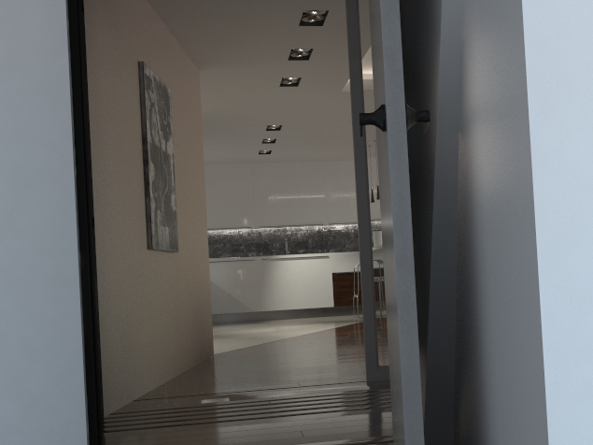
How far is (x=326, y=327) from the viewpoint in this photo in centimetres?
1013

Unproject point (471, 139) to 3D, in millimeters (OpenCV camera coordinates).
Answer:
(371, -176, 1726)

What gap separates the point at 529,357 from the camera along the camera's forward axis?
3.92 feet

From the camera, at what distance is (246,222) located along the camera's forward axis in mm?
13211

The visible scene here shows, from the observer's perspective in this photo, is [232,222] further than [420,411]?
Yes

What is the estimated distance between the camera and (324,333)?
9.15m

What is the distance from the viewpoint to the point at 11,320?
97.2 inches

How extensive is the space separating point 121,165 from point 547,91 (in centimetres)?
385

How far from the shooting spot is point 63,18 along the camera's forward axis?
100 inches

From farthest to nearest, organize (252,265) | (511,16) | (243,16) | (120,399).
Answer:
(252,265) → (243,16) → (120,399) → (511,16)

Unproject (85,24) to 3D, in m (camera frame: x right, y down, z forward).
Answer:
(-1.03, -0.97, 4.25)

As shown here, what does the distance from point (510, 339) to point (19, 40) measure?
1808 mm

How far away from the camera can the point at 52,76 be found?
2534mm

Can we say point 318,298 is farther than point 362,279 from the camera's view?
Yes

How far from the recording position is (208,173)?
13213 millimetres

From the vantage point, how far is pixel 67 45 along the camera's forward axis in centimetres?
254

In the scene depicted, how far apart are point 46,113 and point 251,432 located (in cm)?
157

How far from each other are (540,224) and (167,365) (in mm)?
4658

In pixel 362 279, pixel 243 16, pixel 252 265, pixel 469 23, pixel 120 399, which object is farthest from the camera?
pixel 252 265

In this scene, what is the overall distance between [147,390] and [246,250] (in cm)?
858

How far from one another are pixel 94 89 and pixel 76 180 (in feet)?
6.23

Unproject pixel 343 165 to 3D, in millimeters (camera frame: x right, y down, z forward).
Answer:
(769, -918, 13424)

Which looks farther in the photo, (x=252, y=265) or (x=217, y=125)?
(x=252, y=265)
